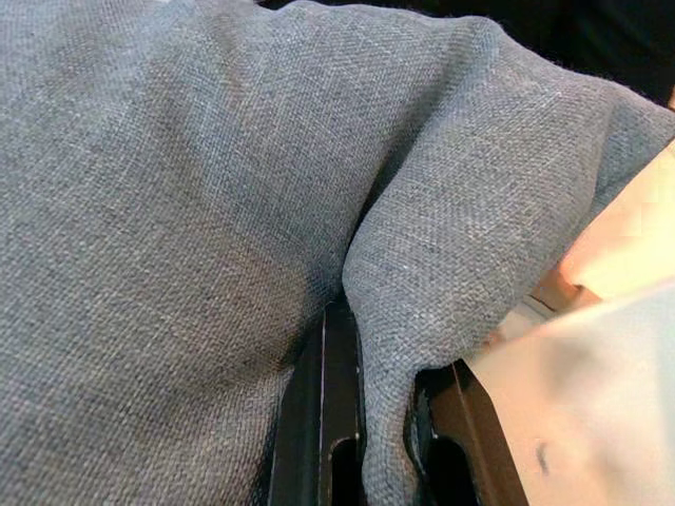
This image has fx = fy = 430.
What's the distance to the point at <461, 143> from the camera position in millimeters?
around 83 millimetres
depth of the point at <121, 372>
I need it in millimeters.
around 63 millimetres
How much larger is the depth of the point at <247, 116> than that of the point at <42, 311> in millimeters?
around 21 millimetres
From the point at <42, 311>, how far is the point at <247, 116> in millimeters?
around 48 millimetres
